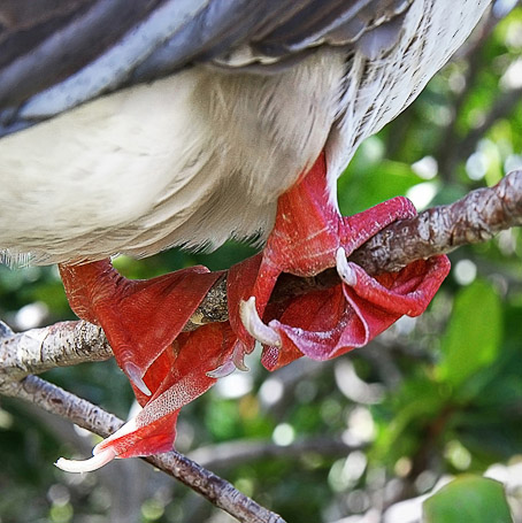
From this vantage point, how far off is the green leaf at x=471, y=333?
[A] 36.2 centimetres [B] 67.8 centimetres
[B]
